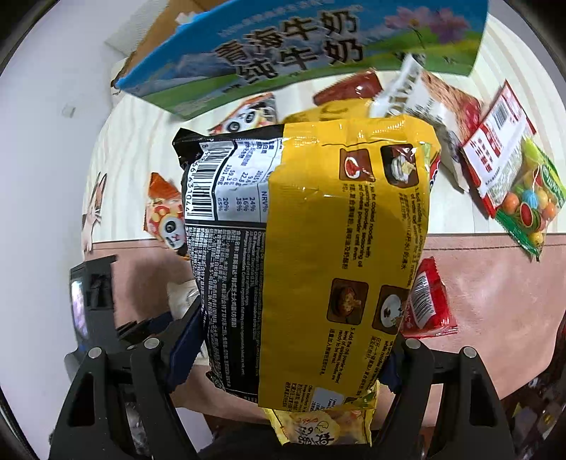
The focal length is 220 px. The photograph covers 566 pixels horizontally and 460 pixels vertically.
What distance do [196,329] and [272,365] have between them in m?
0.037

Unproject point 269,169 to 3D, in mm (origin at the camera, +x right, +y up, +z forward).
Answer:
(-4, 23, 72)

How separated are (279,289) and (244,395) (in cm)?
6.6

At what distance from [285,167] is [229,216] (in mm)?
25

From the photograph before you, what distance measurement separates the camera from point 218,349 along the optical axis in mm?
86

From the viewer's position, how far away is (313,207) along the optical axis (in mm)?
67

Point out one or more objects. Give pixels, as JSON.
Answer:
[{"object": "small red sachet", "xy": [428, 304]}]

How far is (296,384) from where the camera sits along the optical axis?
0.080m

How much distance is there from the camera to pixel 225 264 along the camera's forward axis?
0.256 feet

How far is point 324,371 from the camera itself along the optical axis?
7.6 centimetres

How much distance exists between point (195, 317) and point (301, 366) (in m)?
0.051

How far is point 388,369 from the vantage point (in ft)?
0.224

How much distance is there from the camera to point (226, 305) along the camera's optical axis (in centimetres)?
8.1

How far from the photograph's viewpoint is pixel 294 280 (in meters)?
0.073

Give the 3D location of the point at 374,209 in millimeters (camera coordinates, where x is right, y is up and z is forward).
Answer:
(29, 9, 64)
